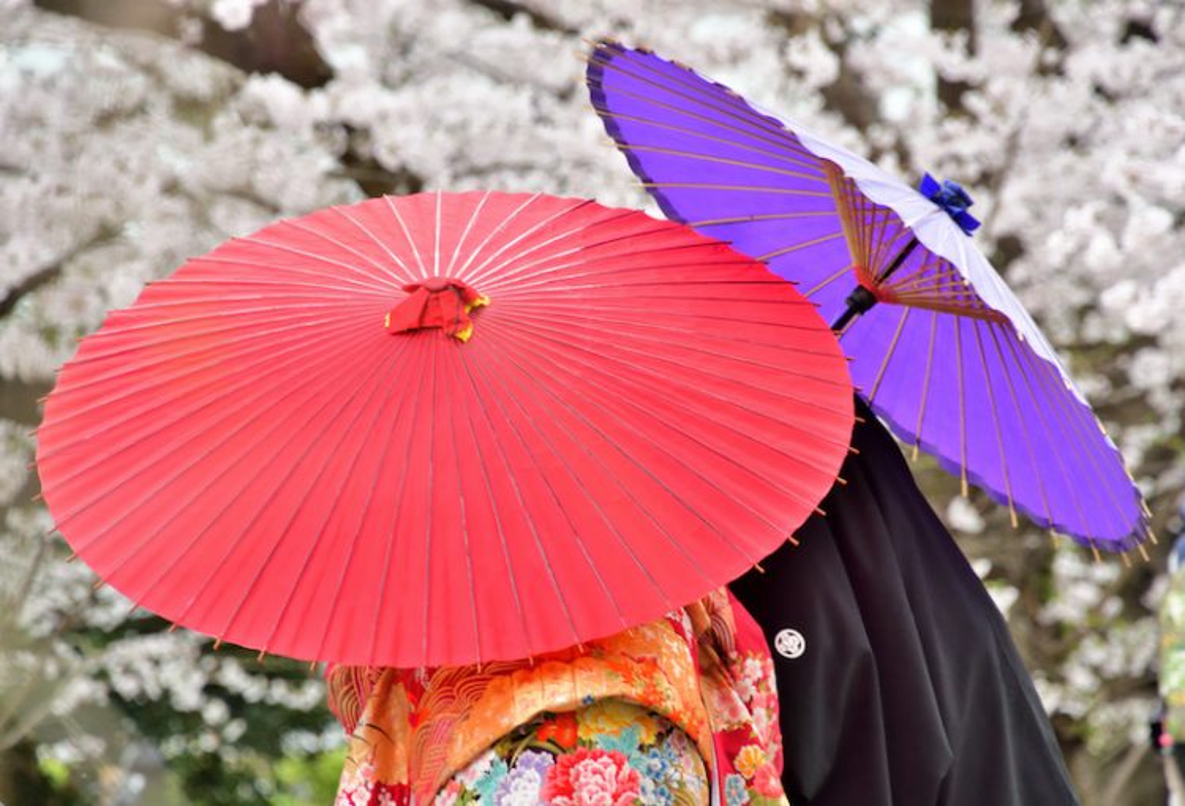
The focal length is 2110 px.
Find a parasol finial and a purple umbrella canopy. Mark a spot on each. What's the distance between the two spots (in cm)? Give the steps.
Parasol finial: pixel (436, 307), depth ≈ 251.5 cm
Purple umbrella canopy: pixel (880, 290), depth ≈ 306.4 cm
Difference across the image ≈ 60.7 cm
Depth difference = 306.4 - 251.5 = 54.9 cm
Straight-line distance = √(difference across the image² + depth difference²) = √(60.7² + 54.9²) = 81.8 cm
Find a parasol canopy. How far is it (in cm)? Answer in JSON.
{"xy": [443, 427], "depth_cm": 245.5}
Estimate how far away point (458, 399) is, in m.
2.478
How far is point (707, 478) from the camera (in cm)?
249.6
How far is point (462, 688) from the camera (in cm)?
246.0
